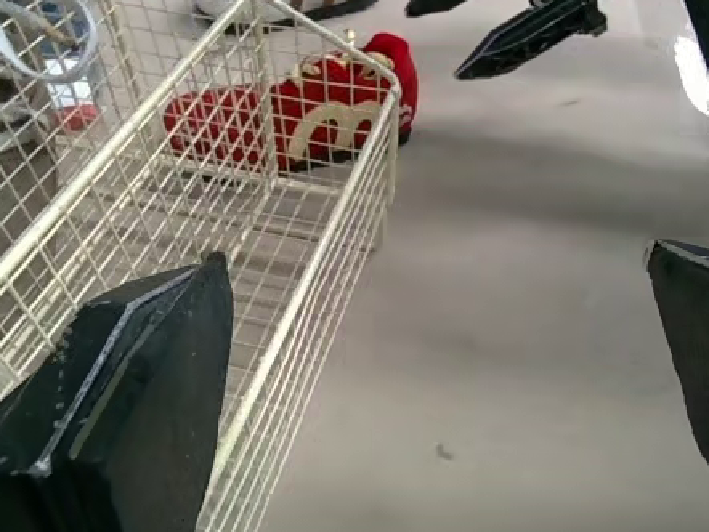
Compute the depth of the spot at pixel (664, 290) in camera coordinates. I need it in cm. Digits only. 9.4
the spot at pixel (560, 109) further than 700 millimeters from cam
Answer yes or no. no
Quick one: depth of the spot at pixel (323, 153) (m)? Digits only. 0.394
